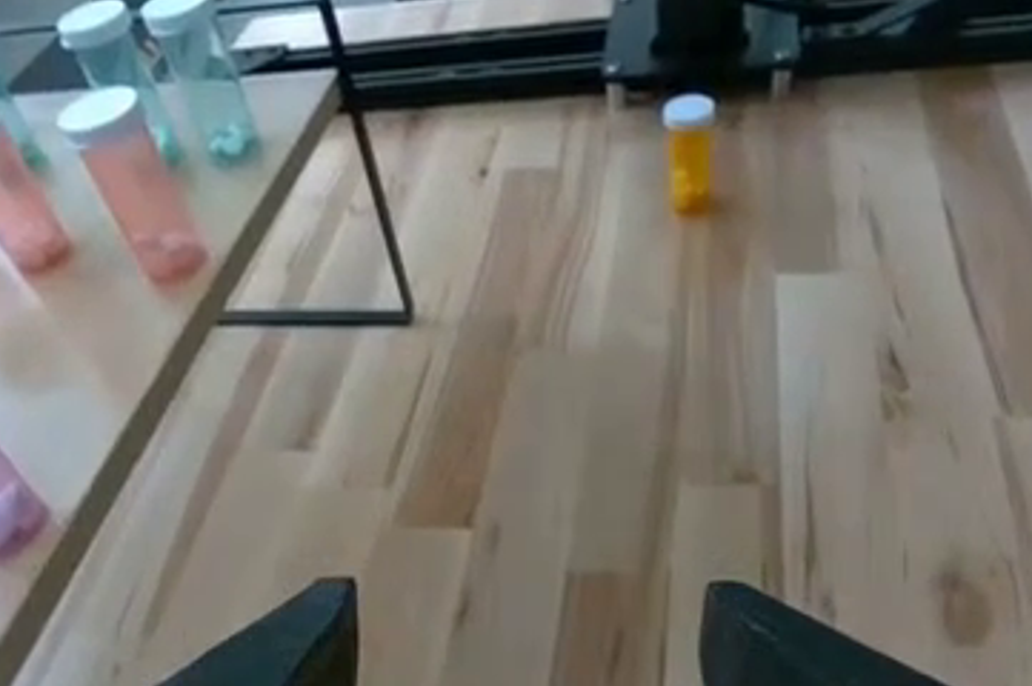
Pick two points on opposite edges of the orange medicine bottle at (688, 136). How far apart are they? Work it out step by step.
Actual span ≈ 6.3 cm
Edges: (688, 95), (688, 212)
Span in pixels = 212 − 95 = 117 px
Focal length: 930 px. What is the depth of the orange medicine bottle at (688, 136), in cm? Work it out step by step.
Depth = focal length × actual span / span in pixels = 930 × 6.3 / 117 = 50.1 cm
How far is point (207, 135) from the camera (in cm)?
36.3
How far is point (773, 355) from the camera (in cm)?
44.5
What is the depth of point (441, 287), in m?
0.529
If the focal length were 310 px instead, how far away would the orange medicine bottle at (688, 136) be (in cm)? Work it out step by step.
Depth = focal length × actual span / span in pixels = 310 × 6.3 / 117 = 16.7 cm
